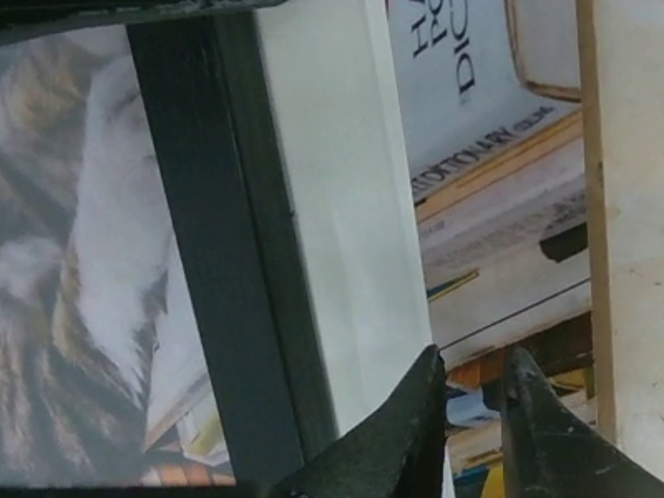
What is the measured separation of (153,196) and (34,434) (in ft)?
0.307

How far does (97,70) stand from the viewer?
18.9 centimetres

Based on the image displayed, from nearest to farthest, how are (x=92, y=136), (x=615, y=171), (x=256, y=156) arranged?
(x=615, y=171)
(x=256, y=156)
(x=92, y=136)

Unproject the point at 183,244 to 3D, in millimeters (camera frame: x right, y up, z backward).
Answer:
(-32, 1, -168)

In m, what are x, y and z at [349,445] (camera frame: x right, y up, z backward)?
(0.002, -0.026, -0.094)

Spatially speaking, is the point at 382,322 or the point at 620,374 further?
the point at 382,322

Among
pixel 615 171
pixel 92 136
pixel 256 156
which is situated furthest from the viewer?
pixel 92 136

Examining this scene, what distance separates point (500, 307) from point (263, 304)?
0.052 m

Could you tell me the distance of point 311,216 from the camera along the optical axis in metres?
0.171

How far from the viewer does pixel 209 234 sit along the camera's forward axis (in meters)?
0.163

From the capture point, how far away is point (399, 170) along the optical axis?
0.520 feet

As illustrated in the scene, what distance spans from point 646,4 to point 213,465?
16.0 cm

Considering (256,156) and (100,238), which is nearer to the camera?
(256,156)

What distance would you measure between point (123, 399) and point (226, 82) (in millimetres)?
104

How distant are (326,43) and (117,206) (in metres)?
0.073

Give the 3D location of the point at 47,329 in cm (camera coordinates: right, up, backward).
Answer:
(-7.9, -2.3, -22.1)

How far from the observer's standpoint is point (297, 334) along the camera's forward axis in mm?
171

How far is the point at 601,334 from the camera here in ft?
0.480

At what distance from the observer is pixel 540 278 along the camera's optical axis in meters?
0.149

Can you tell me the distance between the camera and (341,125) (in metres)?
0.162

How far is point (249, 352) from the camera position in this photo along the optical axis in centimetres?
16.7

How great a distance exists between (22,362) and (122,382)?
35 millimetres

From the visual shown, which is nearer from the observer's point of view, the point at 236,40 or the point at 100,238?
the point at 236,40
